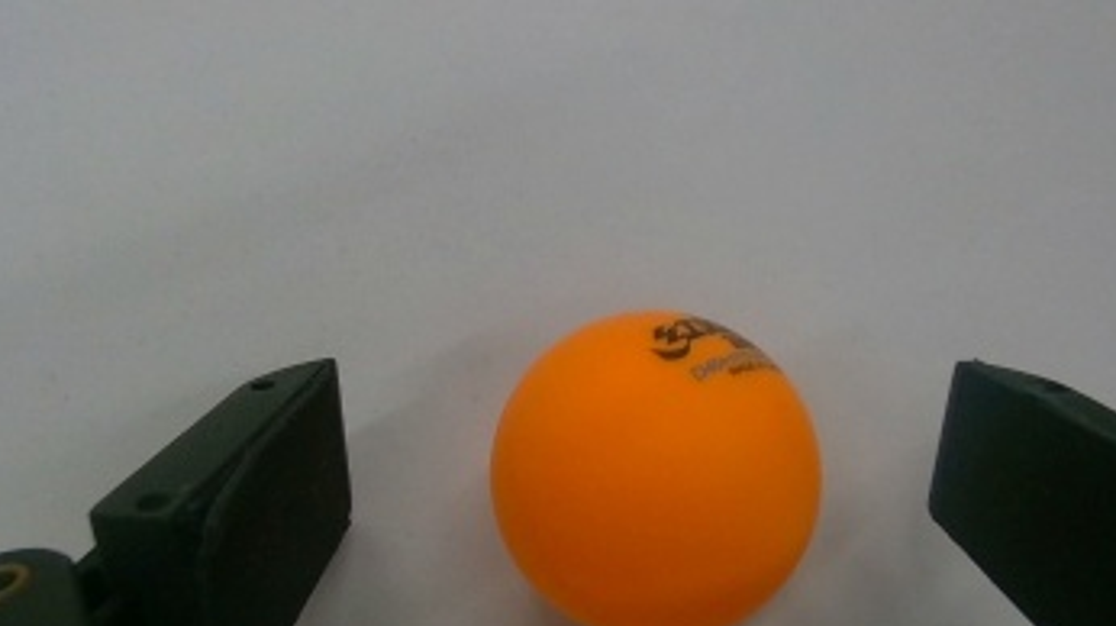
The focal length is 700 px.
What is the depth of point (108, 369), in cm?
10.9
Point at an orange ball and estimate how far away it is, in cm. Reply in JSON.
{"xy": [653, 475], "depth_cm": 7.3}
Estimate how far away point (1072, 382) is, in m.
0.125
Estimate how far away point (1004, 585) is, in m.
0.083
